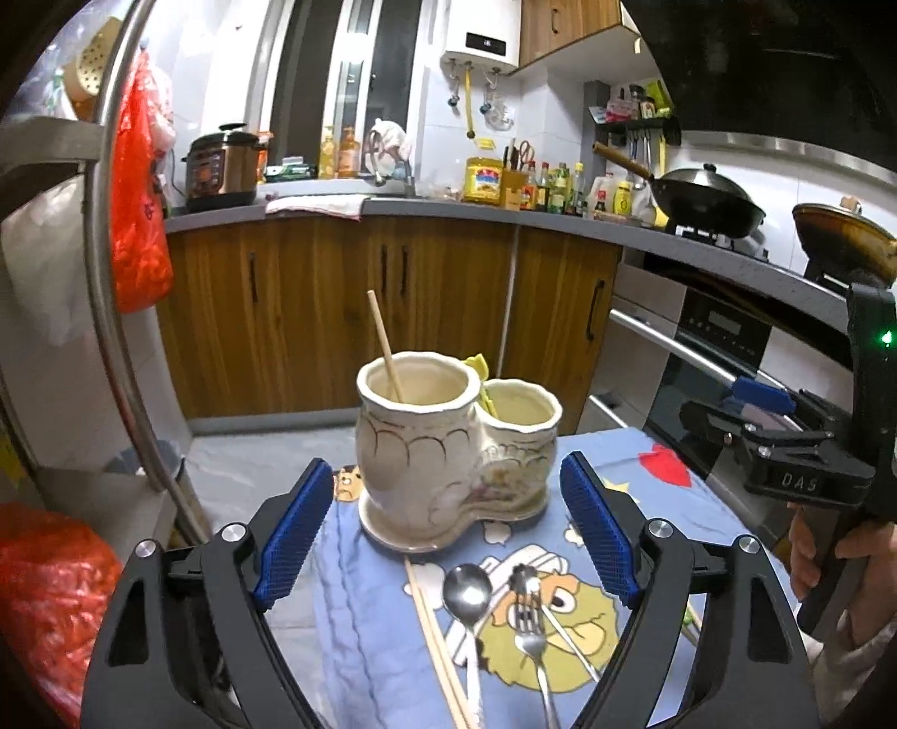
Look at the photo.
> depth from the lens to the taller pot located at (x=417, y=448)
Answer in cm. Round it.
Approximately 21 cm
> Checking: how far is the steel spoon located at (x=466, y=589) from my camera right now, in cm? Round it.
Approximately 23 cm
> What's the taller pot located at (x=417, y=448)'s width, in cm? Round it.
Approximately 9 cm
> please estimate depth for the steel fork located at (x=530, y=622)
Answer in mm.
Approximately 211 mm
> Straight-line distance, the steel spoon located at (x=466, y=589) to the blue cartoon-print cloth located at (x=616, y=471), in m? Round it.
Approximately 0.25 m
